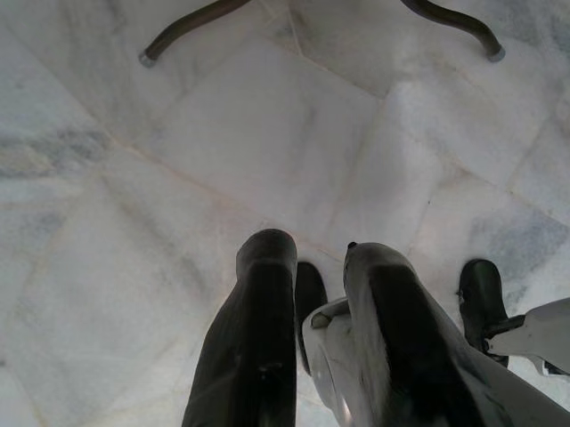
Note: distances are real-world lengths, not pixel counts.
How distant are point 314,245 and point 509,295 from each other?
14.12 inches

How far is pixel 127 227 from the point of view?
0.614 meters

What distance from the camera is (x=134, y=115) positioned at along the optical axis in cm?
62.2

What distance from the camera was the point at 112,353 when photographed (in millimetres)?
604

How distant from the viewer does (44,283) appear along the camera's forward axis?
0.607 m

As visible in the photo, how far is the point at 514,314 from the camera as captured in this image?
0.628m

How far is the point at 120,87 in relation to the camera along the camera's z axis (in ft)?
2.046

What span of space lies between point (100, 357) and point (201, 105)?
46.6cm

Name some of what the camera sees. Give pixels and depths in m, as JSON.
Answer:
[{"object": "tiled floor", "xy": [134, 179], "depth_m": 0.617}]

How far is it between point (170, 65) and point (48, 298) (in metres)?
0.454

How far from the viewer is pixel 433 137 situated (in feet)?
2.090

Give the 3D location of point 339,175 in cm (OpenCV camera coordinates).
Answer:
(9.2, -6.6, 62.9)

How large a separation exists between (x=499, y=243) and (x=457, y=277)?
0.324ft

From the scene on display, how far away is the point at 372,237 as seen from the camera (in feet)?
2.051

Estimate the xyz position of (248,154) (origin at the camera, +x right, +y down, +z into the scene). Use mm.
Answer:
(-69, -103, 626)
